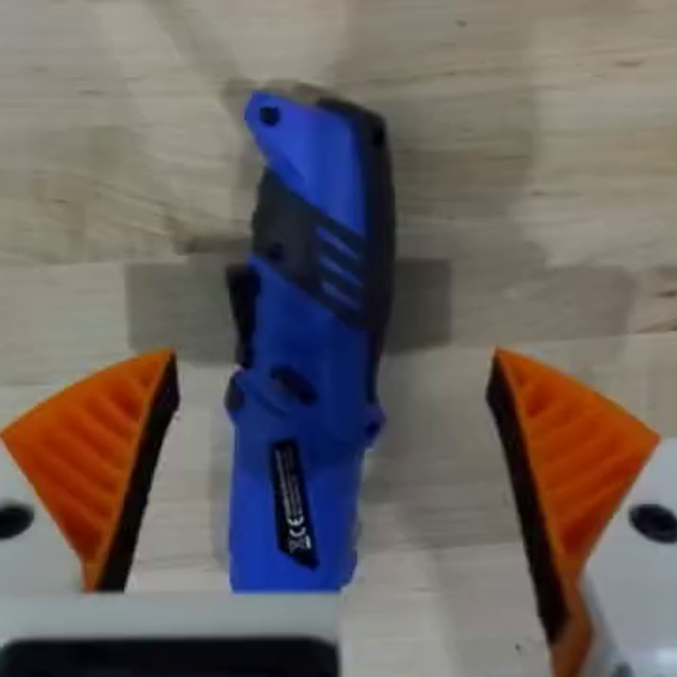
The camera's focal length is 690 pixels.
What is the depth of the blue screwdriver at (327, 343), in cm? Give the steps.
Actual size: about 4.8 cm
Edges: (238, 339), (383, 346)
Size in the image = sqrt((383 - 238)^2 + (346 - 339)^2) = 145 px
Distance from the camera = focal length * actual size / size in the image = 690 * 4.8 / 145 = 22.8 cm
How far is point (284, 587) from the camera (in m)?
0.245
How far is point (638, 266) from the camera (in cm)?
25.0
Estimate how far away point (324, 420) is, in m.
0.226
